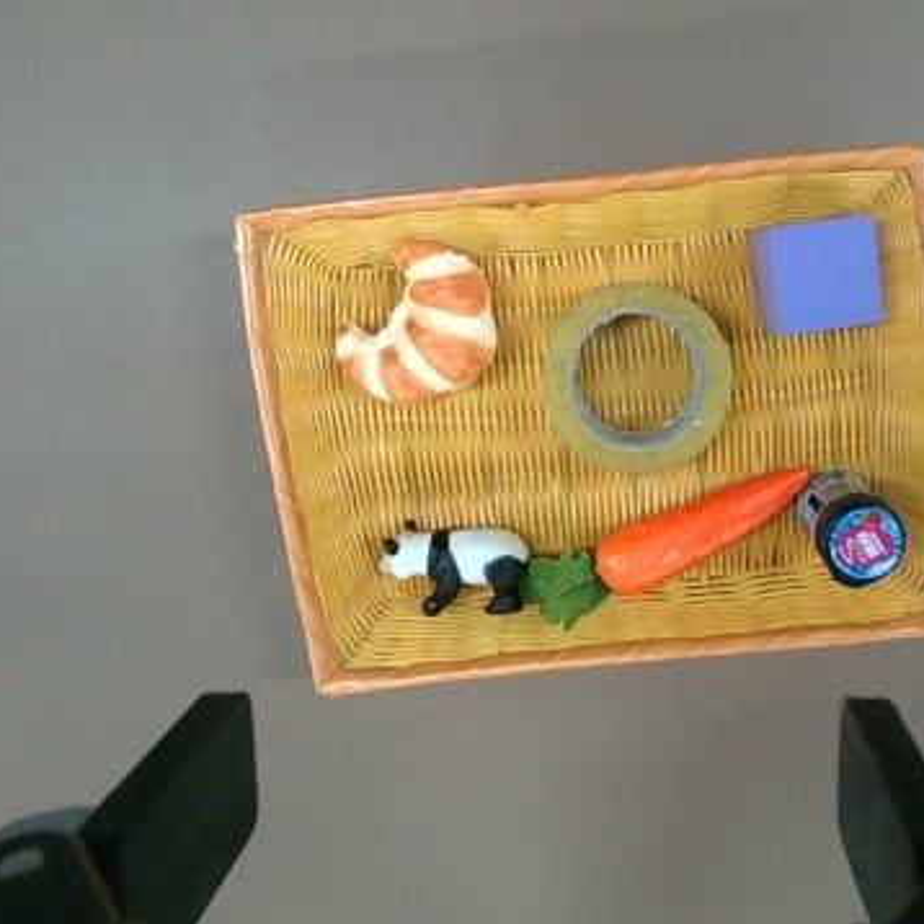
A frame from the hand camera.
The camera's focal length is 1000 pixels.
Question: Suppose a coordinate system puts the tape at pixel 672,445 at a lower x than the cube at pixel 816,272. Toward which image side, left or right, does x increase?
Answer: Right.

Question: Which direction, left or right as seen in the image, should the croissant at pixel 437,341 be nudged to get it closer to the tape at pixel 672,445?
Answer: Right.

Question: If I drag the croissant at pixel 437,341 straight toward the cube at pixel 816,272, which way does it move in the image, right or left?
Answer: Right.

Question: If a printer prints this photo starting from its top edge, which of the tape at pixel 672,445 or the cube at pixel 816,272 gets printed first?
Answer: The cube.

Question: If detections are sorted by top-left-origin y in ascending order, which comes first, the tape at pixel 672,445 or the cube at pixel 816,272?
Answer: The cube.

